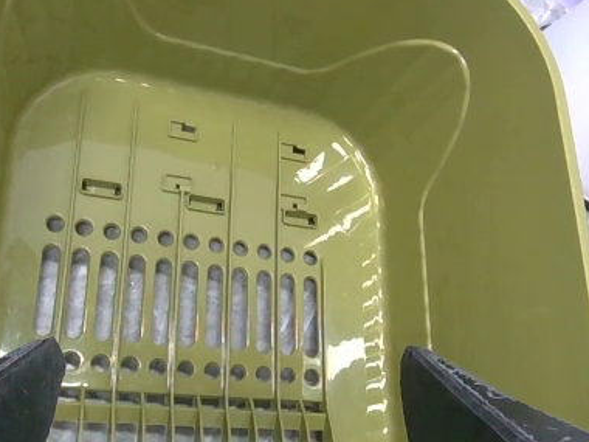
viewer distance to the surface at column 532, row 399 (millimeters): 286
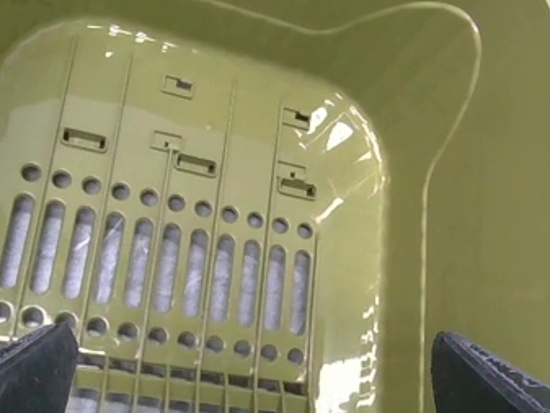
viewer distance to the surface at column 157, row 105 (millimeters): 380
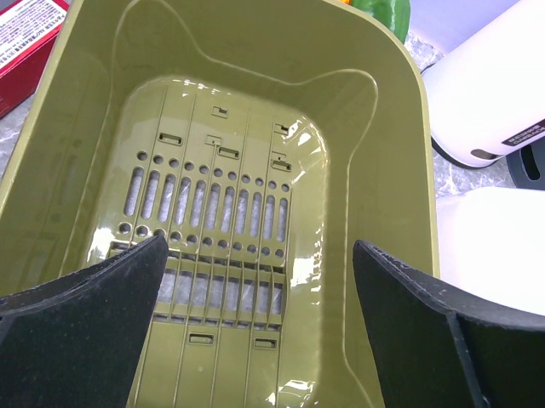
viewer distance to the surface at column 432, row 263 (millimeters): 243
